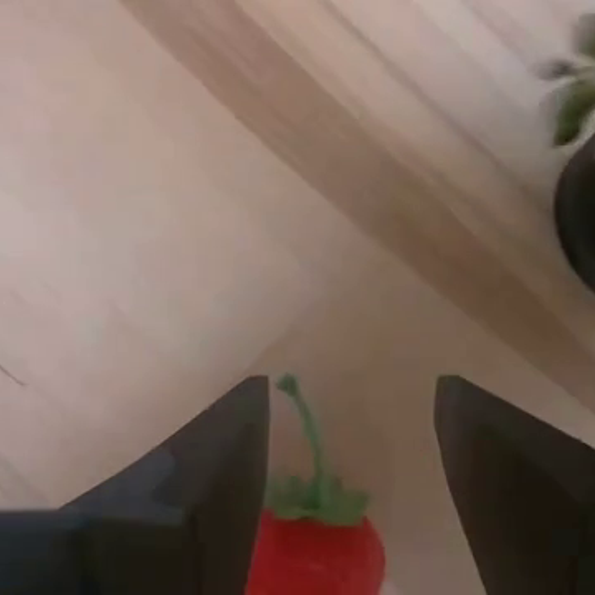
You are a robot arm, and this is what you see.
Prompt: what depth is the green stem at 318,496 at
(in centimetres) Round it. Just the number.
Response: 15

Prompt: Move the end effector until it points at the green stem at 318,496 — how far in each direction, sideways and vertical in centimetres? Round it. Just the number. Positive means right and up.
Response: -1, -5

